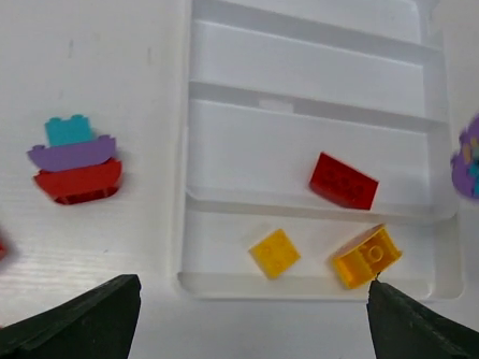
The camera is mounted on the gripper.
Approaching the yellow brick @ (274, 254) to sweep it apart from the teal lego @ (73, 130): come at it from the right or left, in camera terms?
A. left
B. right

A

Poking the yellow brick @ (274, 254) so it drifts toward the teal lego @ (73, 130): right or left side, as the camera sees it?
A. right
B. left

A

